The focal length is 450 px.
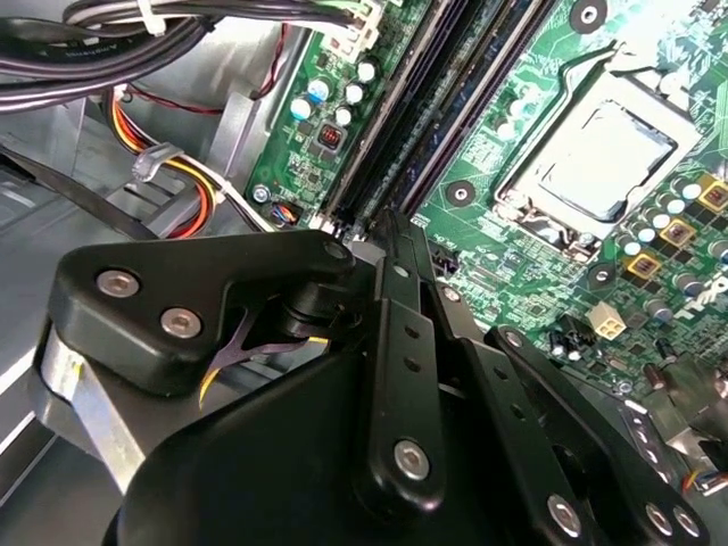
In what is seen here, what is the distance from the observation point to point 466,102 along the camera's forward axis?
16.2 cm

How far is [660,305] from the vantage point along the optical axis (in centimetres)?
19.9

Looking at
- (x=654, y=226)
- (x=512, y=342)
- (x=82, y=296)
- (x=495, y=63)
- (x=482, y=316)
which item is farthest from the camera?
(x=482, y=316)

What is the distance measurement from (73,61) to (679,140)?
0.195 meters

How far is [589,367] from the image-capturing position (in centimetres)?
22.6

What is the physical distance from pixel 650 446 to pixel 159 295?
0.802 ft

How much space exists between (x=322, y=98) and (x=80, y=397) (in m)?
0.128

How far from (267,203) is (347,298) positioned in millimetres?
97

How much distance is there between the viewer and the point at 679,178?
0.172 metres

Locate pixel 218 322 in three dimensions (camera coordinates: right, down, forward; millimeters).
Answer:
(-25, 9, 78)

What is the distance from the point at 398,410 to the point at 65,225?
116 mm

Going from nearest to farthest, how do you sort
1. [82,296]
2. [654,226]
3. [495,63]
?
[82,296] → [495,63] → [654,226]

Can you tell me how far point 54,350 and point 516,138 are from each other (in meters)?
0.162

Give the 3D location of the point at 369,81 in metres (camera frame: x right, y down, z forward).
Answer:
(0.002, -0.066, 0.158)

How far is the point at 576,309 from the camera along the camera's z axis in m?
0.210

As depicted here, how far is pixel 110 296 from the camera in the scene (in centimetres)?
7.2

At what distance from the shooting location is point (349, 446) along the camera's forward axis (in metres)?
0.071

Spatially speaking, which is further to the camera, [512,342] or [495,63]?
[495,63]

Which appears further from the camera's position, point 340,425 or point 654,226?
point 654,226

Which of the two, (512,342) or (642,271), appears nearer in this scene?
(512,342)

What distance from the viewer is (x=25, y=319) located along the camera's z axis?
0.338 ft

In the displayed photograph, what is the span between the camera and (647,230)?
7.05 inches

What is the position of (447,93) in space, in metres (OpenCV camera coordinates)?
(0.031, -0.063, 0.162)
